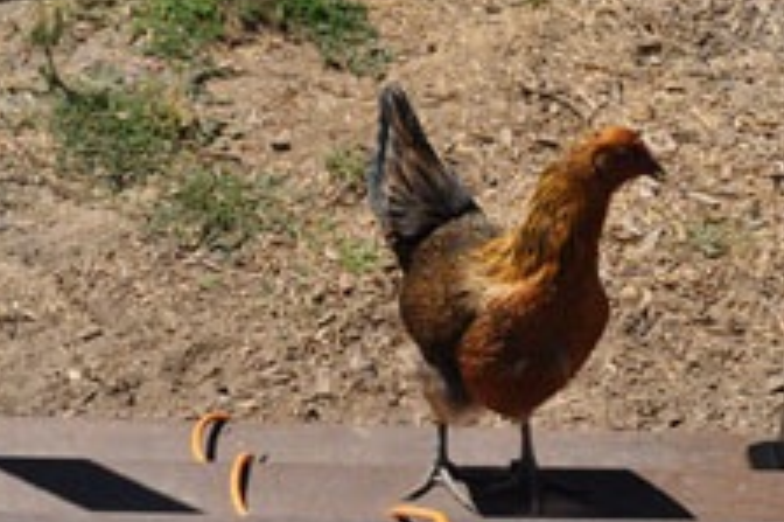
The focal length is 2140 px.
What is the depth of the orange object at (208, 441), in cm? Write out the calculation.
Opposite edges: (216, 411), (196, 462)
Physical span ≈ 8.5 cm
Span in the image = sqrt((216 - 196)^2 + (462 - 411)^2) = 55 px
Depth = focal length * physical span / span in the image = 2140 * 8.5 / 55 = 330.7 cm
